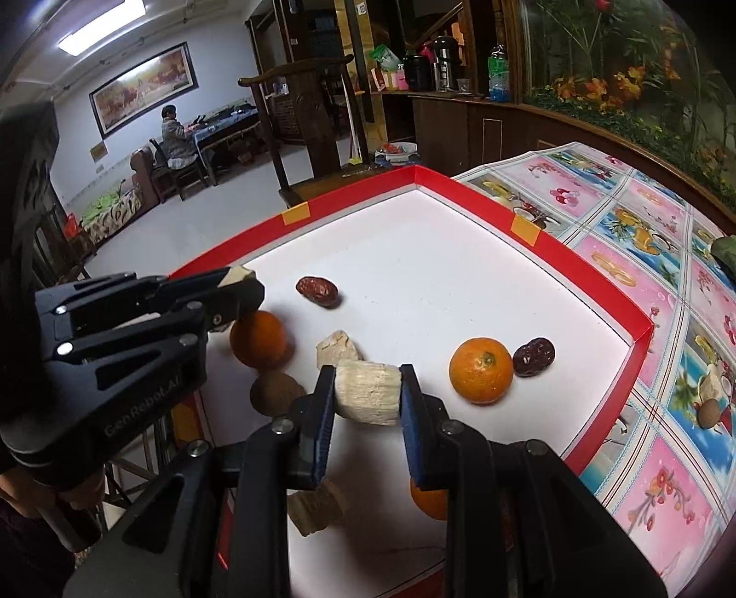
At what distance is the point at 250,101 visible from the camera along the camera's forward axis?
3531 mm

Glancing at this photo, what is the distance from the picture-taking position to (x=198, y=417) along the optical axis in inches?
5.23

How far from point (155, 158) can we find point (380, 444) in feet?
14.978

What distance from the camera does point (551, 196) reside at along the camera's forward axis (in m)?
0.273

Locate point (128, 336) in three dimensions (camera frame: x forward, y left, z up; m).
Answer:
(0.073, 0.083, -0.011)

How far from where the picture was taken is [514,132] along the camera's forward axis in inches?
41.97

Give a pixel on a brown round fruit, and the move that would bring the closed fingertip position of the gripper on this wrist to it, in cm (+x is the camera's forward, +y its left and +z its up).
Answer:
[276, 393], offset (0.1, 4.5, -0.8)

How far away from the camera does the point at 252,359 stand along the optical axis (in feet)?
0.468

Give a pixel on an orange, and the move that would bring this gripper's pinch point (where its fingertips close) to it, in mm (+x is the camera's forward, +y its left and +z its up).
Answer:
(430, 502), offset (-45, -23, -37)

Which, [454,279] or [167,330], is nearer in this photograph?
[167,330]

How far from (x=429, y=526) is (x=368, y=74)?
7.247 ft

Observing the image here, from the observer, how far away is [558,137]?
2.908 ft

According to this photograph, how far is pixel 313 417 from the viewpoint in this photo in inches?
3.32

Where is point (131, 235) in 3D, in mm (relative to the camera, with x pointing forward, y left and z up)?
(2625, 2975, 868)

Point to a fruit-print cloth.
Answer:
(653, 285)

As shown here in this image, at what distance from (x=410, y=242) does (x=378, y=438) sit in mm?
151

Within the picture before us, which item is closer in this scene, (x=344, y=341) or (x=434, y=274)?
(x=344, y=341)

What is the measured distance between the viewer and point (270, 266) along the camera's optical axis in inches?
8.70

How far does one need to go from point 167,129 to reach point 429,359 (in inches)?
150.82

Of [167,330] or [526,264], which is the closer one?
[167,330]
